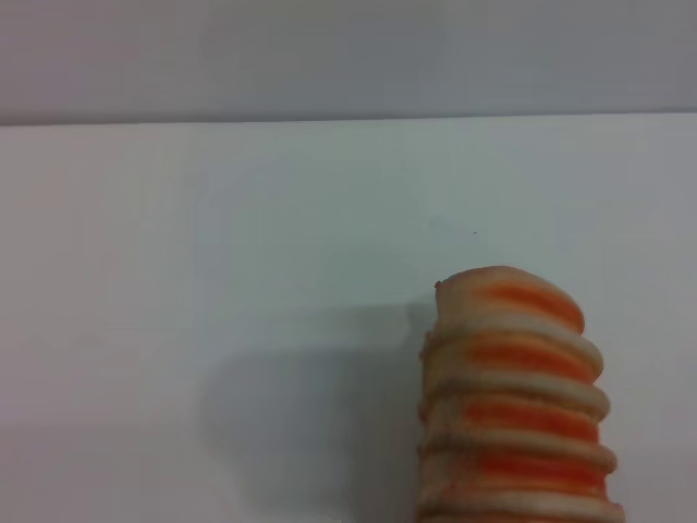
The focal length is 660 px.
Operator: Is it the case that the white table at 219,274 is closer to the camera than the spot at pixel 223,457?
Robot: No
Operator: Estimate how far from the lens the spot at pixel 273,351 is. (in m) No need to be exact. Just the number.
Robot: 0.25
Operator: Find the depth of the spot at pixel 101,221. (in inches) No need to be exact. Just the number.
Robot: 11
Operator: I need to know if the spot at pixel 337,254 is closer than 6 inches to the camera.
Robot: No
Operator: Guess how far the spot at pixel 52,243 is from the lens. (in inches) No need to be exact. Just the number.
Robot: 11
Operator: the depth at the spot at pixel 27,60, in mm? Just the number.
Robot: 272
